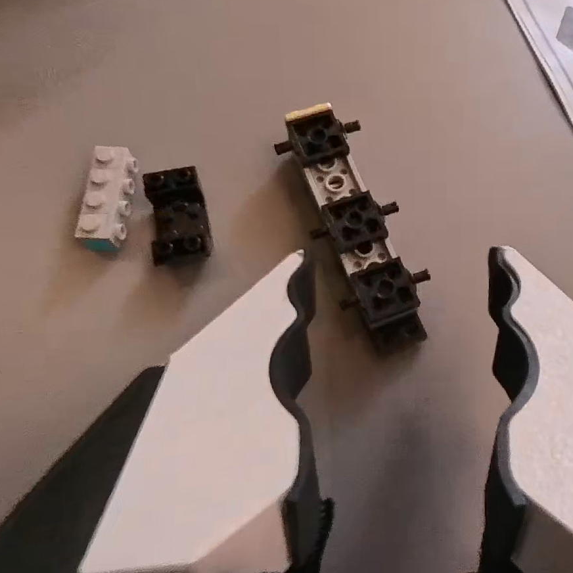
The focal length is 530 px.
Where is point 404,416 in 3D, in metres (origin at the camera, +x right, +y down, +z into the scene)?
(0.036, 0.039, 0.152)

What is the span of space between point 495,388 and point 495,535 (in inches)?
3.45

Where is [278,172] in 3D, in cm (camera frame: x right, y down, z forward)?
(-0.1, -3.8, 18.8)

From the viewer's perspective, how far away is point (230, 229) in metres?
0.183

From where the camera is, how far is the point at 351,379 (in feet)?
0.522

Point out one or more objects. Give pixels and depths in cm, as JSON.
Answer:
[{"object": "black brick", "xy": [177, 214], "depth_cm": 18.0}]

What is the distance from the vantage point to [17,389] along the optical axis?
172 mm

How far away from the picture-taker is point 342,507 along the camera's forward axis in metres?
0.146

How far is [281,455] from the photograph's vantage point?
7.8cm

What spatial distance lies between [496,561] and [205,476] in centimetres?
10.0

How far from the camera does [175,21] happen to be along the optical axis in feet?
0.714

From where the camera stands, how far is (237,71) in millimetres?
206

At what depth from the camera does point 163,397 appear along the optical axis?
0.092m
